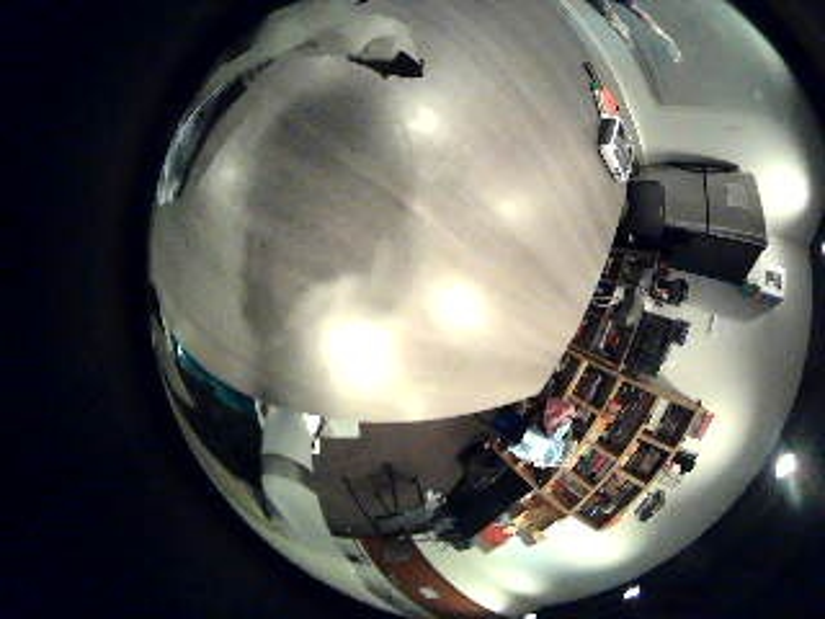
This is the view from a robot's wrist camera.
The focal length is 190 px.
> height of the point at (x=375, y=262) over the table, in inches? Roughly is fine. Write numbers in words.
zero inches
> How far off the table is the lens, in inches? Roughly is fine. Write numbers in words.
nine inches
